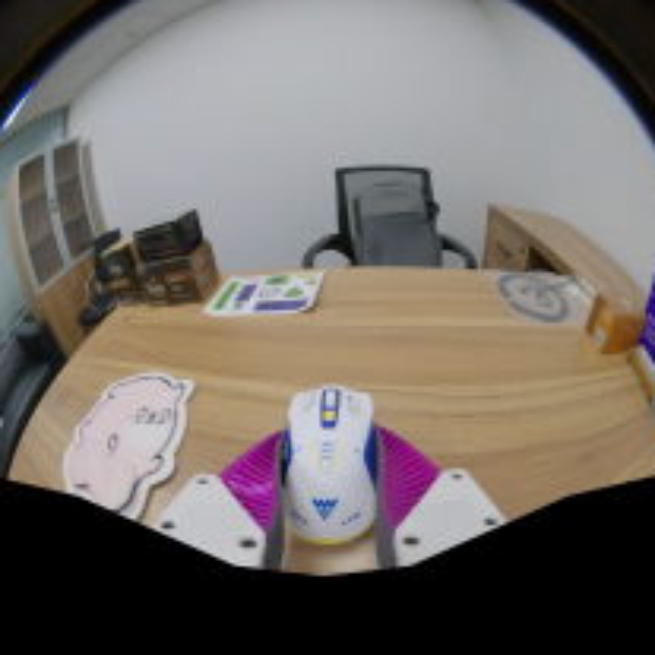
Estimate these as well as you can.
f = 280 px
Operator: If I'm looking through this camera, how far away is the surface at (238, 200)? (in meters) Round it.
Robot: 1.55 m.
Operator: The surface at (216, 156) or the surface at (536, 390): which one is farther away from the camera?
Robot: The surface at (216, 156).
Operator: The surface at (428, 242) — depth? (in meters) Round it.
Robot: 0.96 m.
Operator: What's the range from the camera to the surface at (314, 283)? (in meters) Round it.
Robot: 0.49 m.
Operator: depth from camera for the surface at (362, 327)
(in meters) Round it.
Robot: 0.38 m.
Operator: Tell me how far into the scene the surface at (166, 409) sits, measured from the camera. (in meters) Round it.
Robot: 0.28 m.
